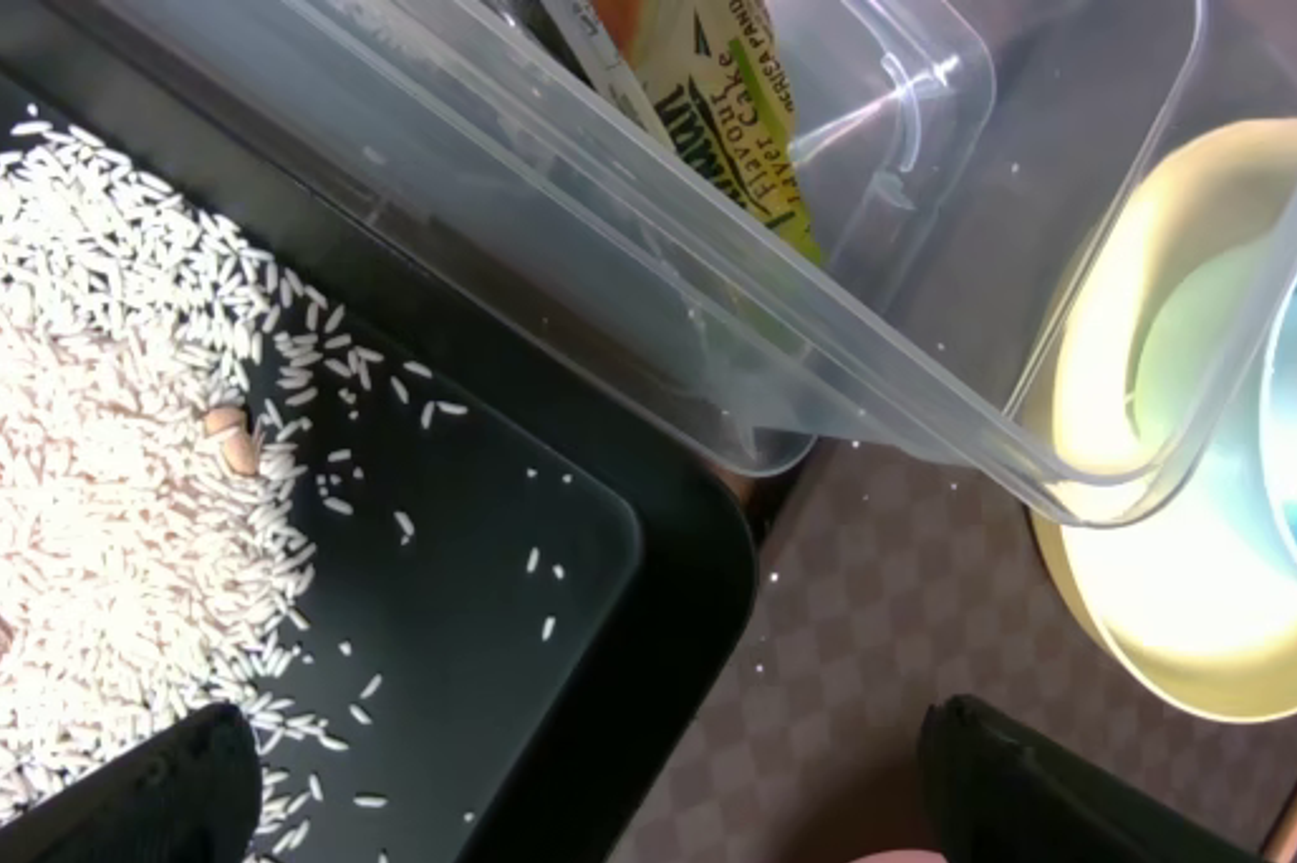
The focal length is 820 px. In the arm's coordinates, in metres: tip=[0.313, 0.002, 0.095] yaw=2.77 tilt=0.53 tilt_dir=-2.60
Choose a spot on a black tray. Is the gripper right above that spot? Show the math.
Black tray: at (531, 733)
Going straight down, the gripper lands at: (430, 579)
Error right in the image ≈ 0.024 m
Error up in the image ≈ -0.040 m
Image right, in the arm's axes = (cos(yaw), sin(yaw)) = (cos(2.77), sin(2.77)) = (-0.932, 0.363)
Image up, in the arm's axes = (-sin(yaw), cos(yaw)) = (-0.363, -0.932)
Move = error right * image right + error up * image up = 0.024 * (-0.932, 0.363) + (-0.040) * (-0.363, -0.932) = (-0.008, 0.046) m
New position = tip + move = (0.313, 0.002) + (-0.008, 0.046) = (0.305, 0.048) m
Distance to move = sqrt((-0.008)^2 + 0.046^2) = 0.047 m
Lined up (within 0.02 m)? 0.047 >= 0.02, so no
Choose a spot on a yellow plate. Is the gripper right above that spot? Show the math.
Yellow plate: at (1230, 639)
Going straight down, the gripper lands at: (430, 579)
Error right in the image ≈ 0.260 m
Error up in the image ≈ -0.034 m
Image right, in the arm's axes = (cos(yaw), sin(yaw)) = (cos(2.77), sin(2.77)) = (-0.932, 0.363)
Image up, in the arm's axes = (-sin(yaw), cos(yaw)) = (-0.363, -0.932)
Move = error right * image right + error up * image up = 0.260 * (-0.932, 0.363) + (-0.034) * (-0.363, -0.932) = (-0.230, 0.126) m
New position = tip + move = (0.313, 0.002) + (-0.230, 0.126) = (0.083, 0.128) m
Distance to move = sqrt((-0.230)^2 + 0.126^2) = 0.262 m
Lined up (within 0.02 m)? 0.262 >= 0.02, so no
